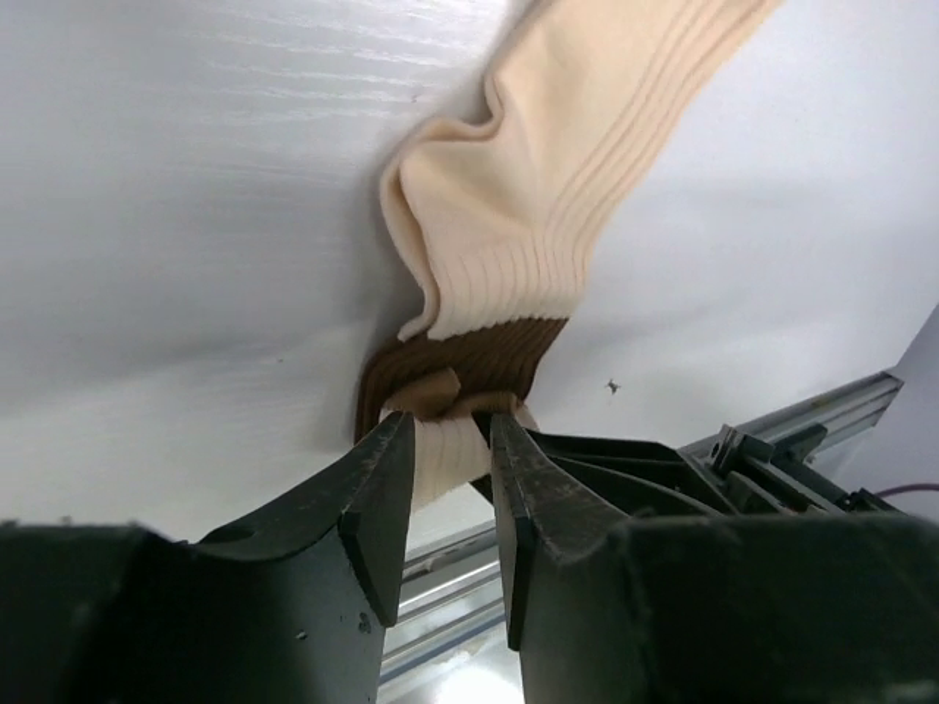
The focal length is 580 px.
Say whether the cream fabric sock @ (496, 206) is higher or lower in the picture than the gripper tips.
higher

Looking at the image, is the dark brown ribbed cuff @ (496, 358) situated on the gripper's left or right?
right

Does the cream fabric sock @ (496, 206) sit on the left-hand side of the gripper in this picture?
no

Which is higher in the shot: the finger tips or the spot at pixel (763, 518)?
the finger tips

